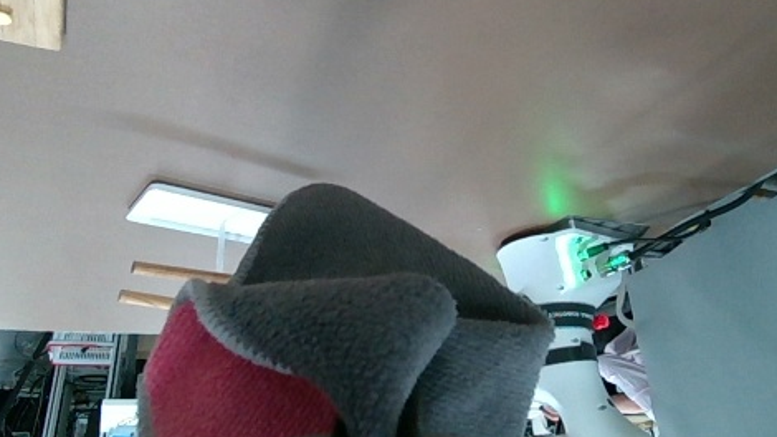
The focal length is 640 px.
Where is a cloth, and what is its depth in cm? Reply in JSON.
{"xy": [347, 315], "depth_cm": 14.7}
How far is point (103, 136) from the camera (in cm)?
65.7
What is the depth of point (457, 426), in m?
0.16
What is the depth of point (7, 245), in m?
0.89
